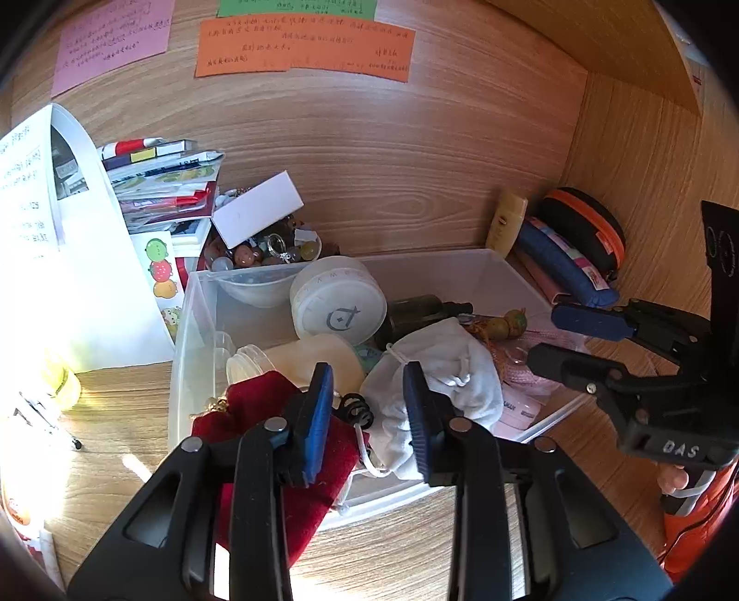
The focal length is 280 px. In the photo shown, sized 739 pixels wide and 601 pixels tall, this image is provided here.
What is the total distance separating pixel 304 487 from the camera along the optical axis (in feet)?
0.209

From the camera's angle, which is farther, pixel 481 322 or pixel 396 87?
pixel 396 87

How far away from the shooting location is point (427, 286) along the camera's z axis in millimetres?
244

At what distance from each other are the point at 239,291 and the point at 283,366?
9.2cm

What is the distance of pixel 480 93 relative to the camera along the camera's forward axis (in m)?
0.254

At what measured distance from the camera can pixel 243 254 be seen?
21.1 cm

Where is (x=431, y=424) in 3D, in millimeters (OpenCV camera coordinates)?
(19, 38, 79)

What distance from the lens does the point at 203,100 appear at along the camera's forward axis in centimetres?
17.7

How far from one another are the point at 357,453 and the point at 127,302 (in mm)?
184

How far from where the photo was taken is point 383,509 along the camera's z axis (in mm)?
86

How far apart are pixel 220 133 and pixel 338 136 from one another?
11.7 cm

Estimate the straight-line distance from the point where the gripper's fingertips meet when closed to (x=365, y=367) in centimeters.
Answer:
3.7

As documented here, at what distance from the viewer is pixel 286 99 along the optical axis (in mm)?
208

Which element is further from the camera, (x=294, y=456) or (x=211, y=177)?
(x=211, y=177)

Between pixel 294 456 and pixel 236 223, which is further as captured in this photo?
pixel 236 223

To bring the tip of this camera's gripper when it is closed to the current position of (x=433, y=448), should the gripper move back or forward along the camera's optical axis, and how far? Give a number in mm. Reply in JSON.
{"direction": "back", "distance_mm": 58}

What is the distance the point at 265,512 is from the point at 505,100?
42.0 cm

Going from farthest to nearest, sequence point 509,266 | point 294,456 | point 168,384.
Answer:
point 509,266 > point 168,384 > point 294,456

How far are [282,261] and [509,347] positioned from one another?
180 millimetres

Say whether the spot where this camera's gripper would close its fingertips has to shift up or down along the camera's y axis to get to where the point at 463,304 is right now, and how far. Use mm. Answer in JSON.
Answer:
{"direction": "up", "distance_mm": 30}

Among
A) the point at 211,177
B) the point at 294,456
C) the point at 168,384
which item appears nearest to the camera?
the point at 294,456

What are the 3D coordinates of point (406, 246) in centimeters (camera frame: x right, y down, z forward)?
(4.9, -7.1, 37.1)

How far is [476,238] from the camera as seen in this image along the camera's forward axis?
16.04 inches

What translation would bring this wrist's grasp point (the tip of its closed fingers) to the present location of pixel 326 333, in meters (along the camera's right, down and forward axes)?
(-0.026, -0.014, 0.043)

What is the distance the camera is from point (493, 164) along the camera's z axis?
328 mm

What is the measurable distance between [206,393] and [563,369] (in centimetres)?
20.0

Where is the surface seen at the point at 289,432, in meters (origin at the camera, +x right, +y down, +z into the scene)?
(-0.023, 0.039, 0.074)
